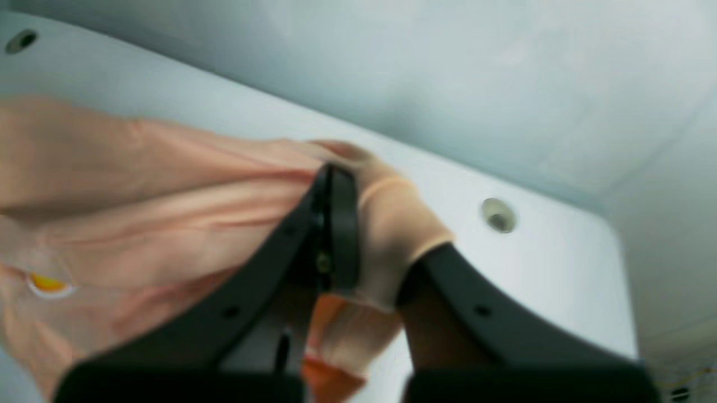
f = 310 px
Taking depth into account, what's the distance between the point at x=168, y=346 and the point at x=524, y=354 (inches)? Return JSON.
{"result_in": 2.3}
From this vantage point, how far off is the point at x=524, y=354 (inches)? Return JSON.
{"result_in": 1.9}
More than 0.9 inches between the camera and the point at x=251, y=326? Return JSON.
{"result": true}
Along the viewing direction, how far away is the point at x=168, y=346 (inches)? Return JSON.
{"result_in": 2.0}
